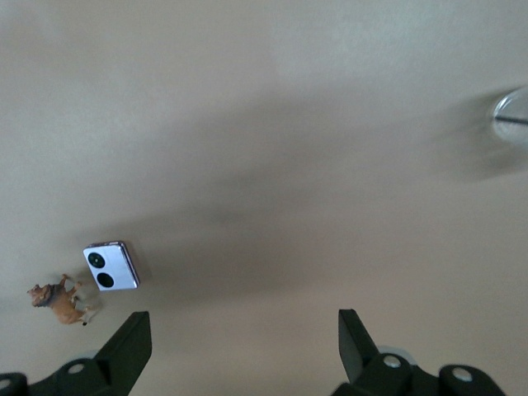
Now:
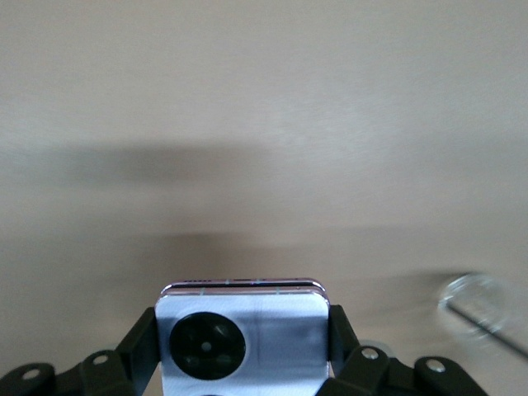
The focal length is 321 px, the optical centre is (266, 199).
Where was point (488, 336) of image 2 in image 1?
out of view
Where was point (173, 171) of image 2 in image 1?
[281, 71]
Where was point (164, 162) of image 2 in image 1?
[274, 66]
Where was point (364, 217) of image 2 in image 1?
[418, 67]
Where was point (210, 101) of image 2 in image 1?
[294, 16]
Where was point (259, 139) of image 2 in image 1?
[332, 32]
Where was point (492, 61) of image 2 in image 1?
out of view
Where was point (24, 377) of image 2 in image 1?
on the gripper
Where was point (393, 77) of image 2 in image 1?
out of view
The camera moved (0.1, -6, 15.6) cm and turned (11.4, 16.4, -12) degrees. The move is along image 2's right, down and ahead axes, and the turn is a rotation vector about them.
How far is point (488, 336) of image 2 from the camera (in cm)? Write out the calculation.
Same point in image 1: out of view, so can't triangulate
Depth ≈ 28.8 cm
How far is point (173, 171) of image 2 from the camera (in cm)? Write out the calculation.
Same point in image 1: (281, 71)
Lens distortion: small
Without the rotation = (281, 71) rotated by (-11.4, -16.4, 12) degrees = (209, 135)
Disparity in x = 209 - 173 = 36 px
Pixels from centre = 209 - 266 = -57 px
Depth = (focal length * move right - pixels from centre * move ahead) / disparity = (321 * 0.1 - (-57) * 15.6) / 36 = (32.1 - (-889.2)) / 36 = 921.3 / 36 = 25.6 cm
